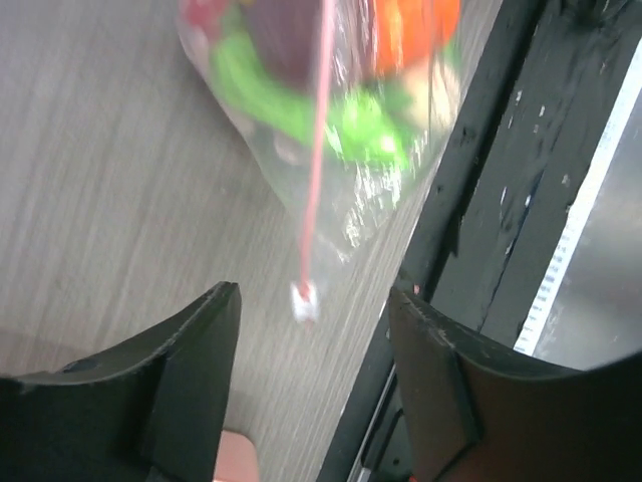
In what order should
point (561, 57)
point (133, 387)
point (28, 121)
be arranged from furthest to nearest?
1. point (561, 57)
2. point (28, 121)
3. point (133, 387)

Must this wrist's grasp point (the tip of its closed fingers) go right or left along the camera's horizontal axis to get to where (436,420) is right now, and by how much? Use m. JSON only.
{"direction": "right", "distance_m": 0.031}

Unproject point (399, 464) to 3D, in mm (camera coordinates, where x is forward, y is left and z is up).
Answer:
(388, -77, -220)

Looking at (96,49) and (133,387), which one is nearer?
(133,387)

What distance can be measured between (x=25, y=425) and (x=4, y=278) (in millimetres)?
347

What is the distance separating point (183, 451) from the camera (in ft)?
0.29

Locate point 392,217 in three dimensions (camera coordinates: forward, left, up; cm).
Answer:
(36.5, -6.5, 2.4)

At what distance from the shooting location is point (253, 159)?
33.7 centimetres

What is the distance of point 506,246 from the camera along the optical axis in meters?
0.38

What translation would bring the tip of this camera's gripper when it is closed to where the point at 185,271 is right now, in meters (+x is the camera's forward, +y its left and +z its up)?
(0.188, 0.114, -0.006)

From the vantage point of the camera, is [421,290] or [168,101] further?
[421,290]

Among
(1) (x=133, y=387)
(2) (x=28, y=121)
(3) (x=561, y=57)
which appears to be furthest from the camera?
(3) (x=561, y=57)

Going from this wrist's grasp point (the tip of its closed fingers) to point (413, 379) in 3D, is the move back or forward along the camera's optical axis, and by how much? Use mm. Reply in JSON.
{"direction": "back", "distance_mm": 35}

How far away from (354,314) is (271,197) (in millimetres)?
132

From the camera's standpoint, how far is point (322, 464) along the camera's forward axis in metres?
0.38

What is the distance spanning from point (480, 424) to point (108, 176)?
333mm

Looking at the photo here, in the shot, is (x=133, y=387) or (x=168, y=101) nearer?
(x=133, y=387)

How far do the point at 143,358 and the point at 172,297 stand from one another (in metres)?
0.28

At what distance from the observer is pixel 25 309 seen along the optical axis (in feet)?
1.05

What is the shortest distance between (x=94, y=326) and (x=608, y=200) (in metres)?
0.50

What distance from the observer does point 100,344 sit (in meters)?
0.33

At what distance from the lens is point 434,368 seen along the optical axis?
0.09m

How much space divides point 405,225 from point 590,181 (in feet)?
0.65

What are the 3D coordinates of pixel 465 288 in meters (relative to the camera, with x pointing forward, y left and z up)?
(0.381, -0.140, -0.044)

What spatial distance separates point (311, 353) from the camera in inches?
14.33

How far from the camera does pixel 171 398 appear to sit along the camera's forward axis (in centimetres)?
8.2

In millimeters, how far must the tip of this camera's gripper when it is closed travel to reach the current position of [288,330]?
219
